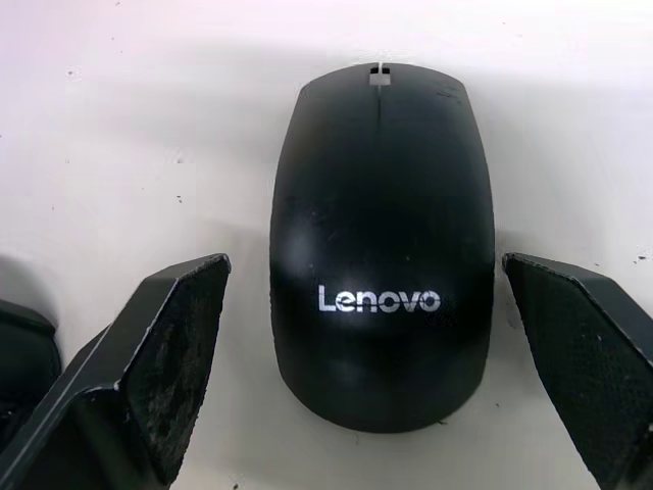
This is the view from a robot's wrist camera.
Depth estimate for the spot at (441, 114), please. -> ~11 cm
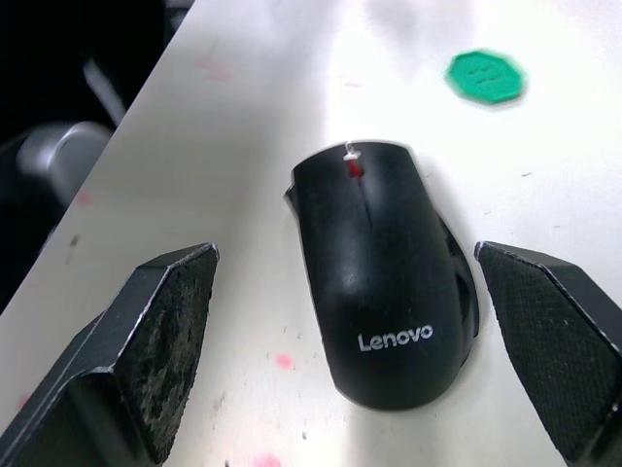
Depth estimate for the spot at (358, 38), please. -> ~29 cm
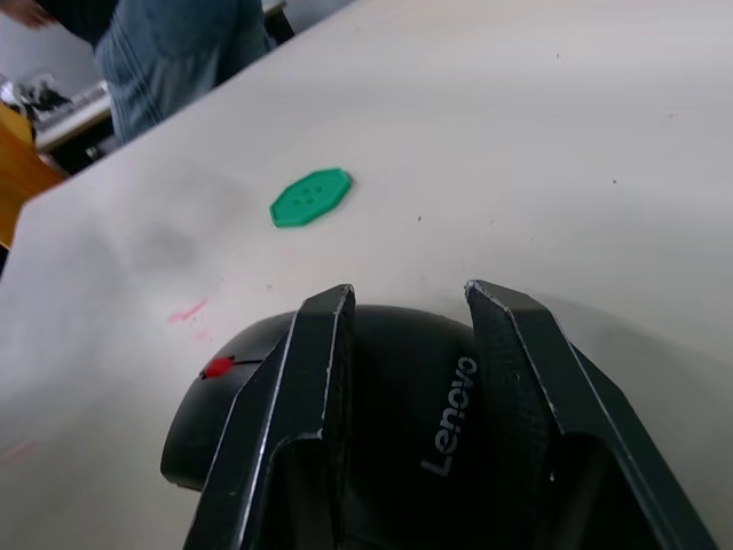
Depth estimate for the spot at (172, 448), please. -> ~12 cm
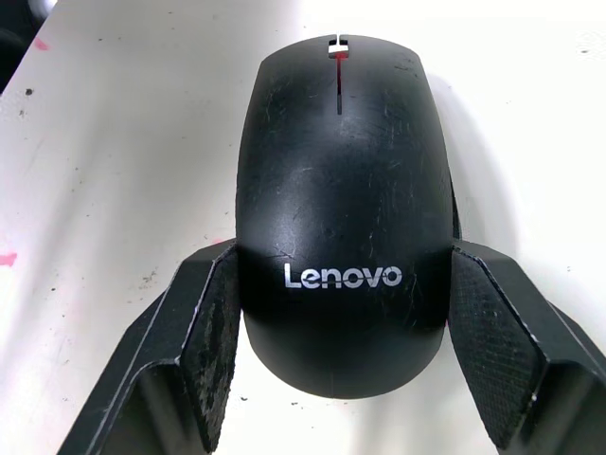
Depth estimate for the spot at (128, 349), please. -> ~6 cm
